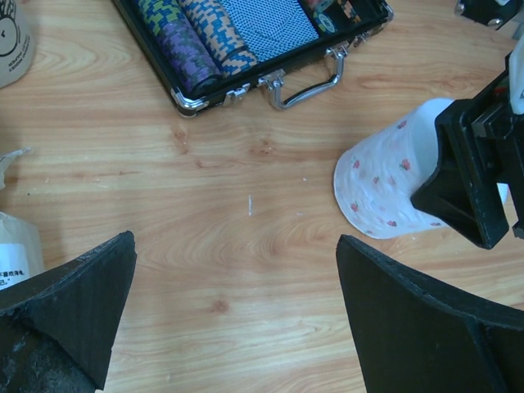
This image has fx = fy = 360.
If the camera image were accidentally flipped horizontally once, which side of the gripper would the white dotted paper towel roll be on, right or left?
left
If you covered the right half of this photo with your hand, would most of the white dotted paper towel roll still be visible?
no
